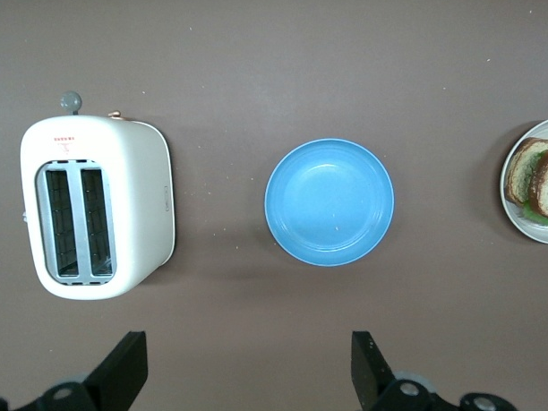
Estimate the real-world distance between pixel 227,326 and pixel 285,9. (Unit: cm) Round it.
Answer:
52 cm
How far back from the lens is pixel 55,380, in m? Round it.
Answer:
0.61 m
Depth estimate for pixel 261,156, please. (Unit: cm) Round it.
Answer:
55 cm
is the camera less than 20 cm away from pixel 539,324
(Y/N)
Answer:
N
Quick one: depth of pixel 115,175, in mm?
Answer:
397 mm
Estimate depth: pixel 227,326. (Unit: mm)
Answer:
592 mm
